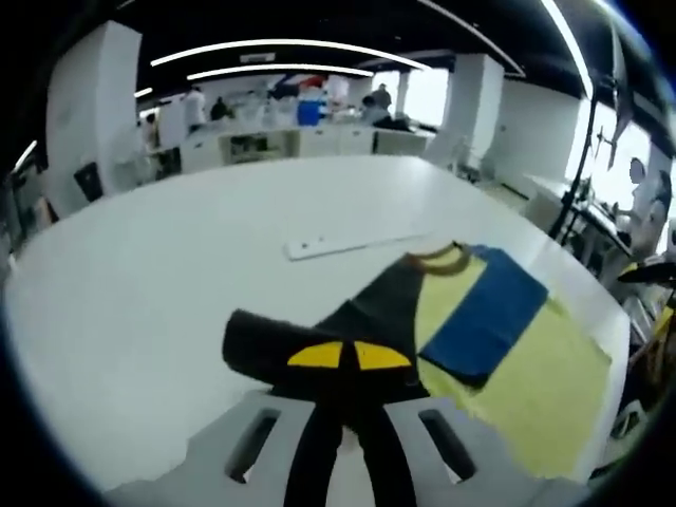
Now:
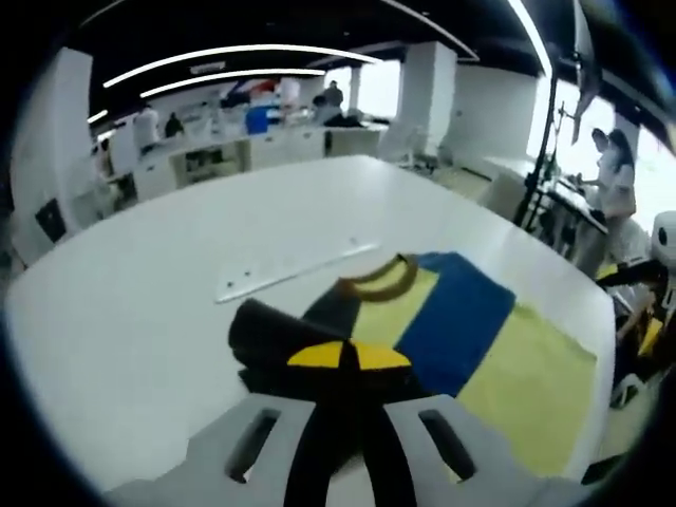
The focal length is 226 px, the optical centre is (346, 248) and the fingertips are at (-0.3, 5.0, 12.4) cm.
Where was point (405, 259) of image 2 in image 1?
[459, 246]
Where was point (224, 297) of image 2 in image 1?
[298, 255]
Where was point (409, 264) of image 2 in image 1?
[463, 250]
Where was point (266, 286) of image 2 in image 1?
[339, 251]
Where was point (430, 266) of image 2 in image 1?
[480, 255]
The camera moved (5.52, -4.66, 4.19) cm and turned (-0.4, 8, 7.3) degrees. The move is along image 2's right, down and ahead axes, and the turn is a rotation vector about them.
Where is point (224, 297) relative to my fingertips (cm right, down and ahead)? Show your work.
Same point in image 1: (298, 255)
Lens distortion: too large to triangulate
Depth ~ 27.9 cm
Right of the camera ~ -17.2 cm
Down from the camera ~ 6.9 cm
Offset = (right, down, depth) - fingertips = (-17.2, 6.9, 27.9) - (-0.3, 5.0, 12.4) = (-16.9, 1.9, 15.5) cm
Between the fingers? no
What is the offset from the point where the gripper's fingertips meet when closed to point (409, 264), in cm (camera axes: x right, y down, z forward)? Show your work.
Same point in image 1: (463, 250)
Lens distortion: small
Without the rotation = (463, 250) rotated by (0.4, -8, -7.3) degrees = (425, 236)
Shift in y = 236 - 264 = -28 px
Pixels from centre = 236 - 248 = -12 px
Depth = (focal length * move down - pixels from centre * move ahead) / shift = (226 * (-4.66) - (-12) * 4.19) / (-28) = (-1053.16 - (-50.28)) / (-28) = -1002.88 / (-28) = 35.8 cm
Right of the camera ~ 10.2 cm
Down from the camera ~ 2.6 cm
Offset = (right, down, depth) - fingertips = (10.2, 2.6, 35.8) - (-0.3, 5.0, 12.4) = (10.5, -2.4, 23.4) cm
Between the fingers? no
